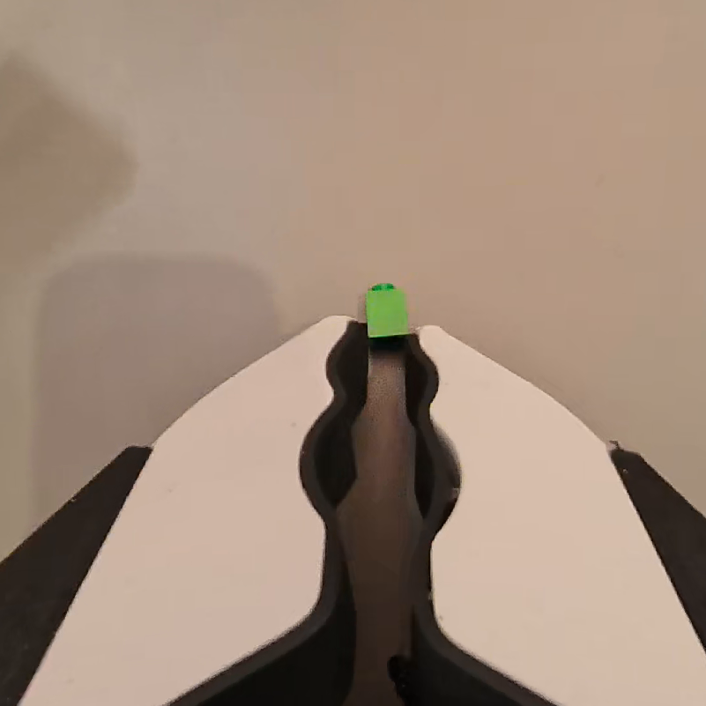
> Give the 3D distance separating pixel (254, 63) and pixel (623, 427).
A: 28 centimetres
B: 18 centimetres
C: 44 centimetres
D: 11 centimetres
D
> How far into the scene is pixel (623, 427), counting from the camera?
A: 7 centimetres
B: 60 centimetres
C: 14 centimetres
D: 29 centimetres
C
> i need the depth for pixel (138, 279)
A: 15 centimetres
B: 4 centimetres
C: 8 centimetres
A
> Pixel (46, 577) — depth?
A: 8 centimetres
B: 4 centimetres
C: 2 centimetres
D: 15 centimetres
A
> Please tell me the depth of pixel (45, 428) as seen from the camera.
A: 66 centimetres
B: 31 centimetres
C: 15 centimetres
C
